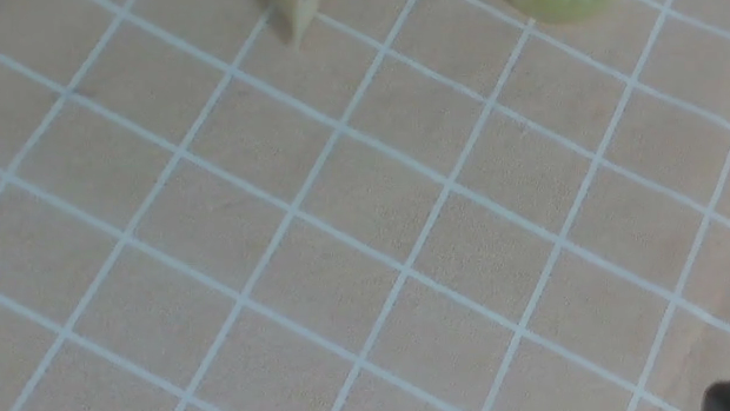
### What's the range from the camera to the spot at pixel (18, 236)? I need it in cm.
Estimated at 38.7 centimeters.

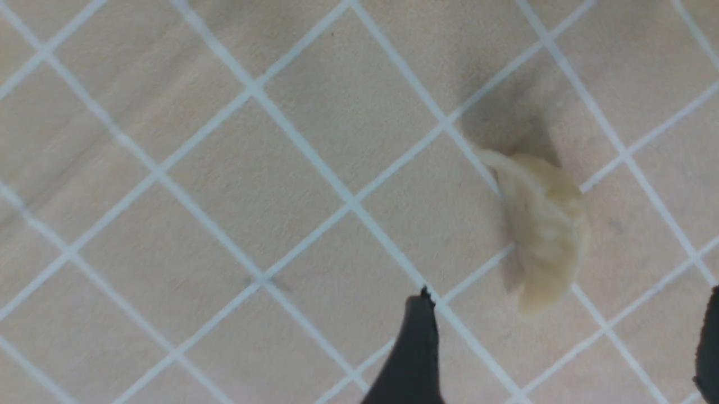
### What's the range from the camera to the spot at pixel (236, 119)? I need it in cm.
Estimated at 16.4 centimeters.

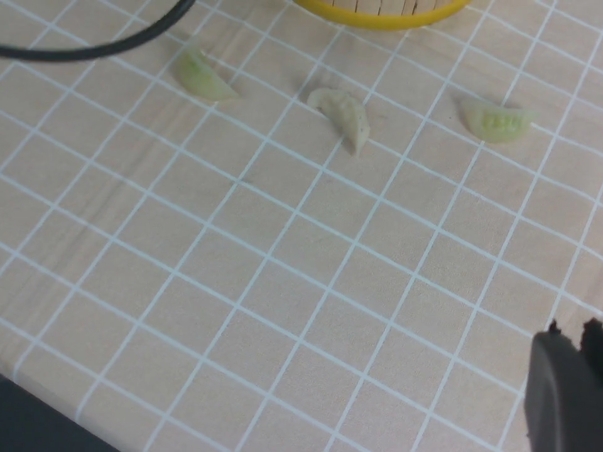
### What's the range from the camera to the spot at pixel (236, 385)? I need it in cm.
Estimated at 37.2 centimeters.

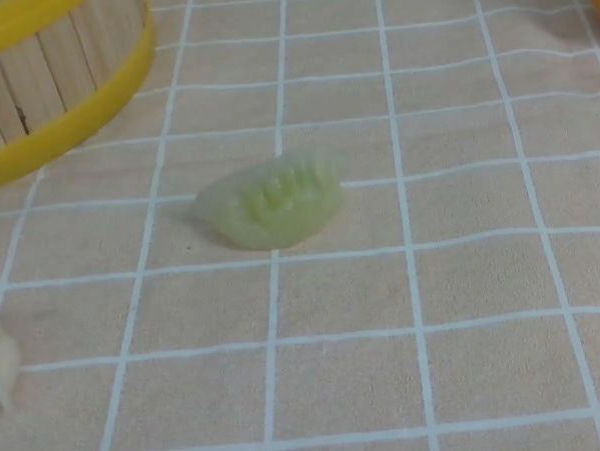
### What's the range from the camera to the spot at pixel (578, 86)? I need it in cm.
Estimated at 38.8 centimeters.

